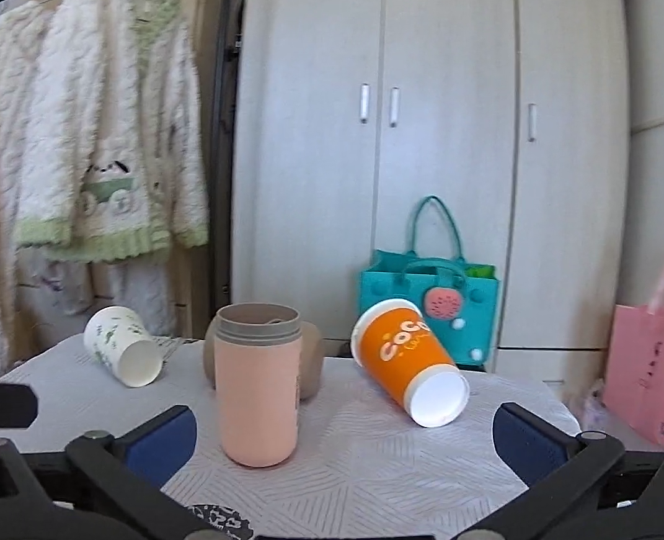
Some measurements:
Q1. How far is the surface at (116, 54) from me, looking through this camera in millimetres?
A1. 779 millimeters

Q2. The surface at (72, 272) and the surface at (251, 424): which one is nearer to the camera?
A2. the surface at (251, 424)

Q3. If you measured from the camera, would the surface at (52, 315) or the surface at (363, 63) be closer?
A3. the surface at (363, 63)

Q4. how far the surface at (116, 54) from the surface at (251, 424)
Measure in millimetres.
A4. 809 millimeters

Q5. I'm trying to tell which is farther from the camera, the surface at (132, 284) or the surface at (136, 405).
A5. the surface at (132, 284)

